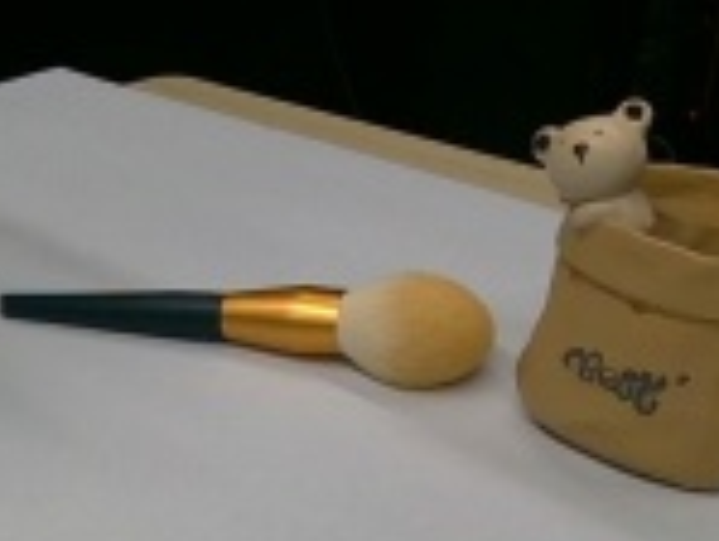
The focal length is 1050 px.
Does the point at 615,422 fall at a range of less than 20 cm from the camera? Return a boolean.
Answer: false
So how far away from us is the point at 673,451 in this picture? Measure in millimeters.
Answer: about 310 mm
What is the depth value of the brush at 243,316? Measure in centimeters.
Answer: about 38.0 cm
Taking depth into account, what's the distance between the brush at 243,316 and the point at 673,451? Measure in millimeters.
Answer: about 156 mm
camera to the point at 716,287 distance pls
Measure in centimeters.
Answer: about 28.7 cm
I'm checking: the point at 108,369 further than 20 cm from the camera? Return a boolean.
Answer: true
